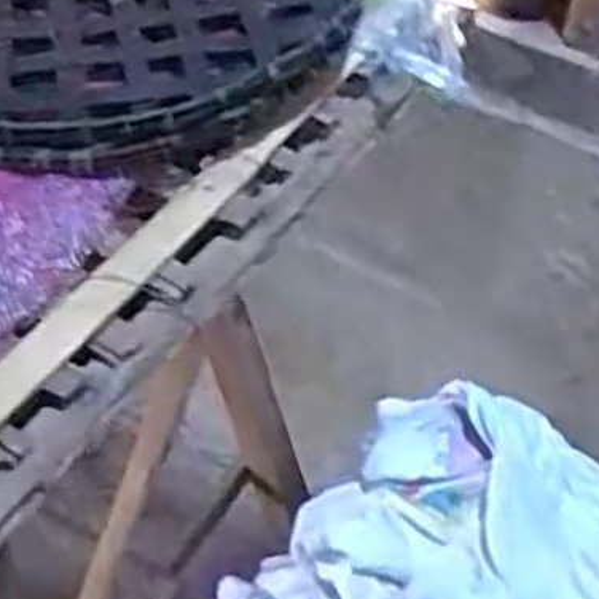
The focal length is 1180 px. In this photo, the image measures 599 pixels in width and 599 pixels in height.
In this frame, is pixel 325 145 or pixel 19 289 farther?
pixel 325 145

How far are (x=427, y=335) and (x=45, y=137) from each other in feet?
2.341

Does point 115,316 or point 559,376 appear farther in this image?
point 559,376

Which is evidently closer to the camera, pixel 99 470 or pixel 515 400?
pixel 515 400

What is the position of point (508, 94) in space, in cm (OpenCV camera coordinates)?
(18.8, -18.4, 105.4)

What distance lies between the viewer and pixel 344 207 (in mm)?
1278

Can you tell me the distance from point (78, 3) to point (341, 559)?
71.2 centimetres

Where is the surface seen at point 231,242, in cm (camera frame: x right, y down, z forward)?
(-3.8, -3.2, 66.6)

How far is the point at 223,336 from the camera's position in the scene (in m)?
1.240

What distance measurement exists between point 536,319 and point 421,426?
0.650 feet

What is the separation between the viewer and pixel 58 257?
62.8 cm

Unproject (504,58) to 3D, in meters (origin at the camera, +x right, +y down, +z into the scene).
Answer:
(0.182, -0.214, 1.038)

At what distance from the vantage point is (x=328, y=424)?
145.7 cm

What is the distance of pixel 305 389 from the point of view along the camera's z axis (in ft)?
4.825

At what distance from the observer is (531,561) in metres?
1.199

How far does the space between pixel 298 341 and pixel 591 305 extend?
42.8 centimetres

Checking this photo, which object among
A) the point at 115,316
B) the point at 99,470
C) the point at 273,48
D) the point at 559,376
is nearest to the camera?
the point at 115,316

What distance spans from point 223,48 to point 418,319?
2.058 ft

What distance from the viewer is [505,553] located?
120.0 centimetres

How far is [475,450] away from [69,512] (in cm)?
63.6

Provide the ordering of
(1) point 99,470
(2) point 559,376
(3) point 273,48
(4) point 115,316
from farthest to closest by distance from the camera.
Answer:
(1) point 99,470 → (2) point 559,376 → (3) point 273,48 → (4) point 115,316

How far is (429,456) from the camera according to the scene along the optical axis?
127.1 cm

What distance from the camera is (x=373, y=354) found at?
4.438 ft
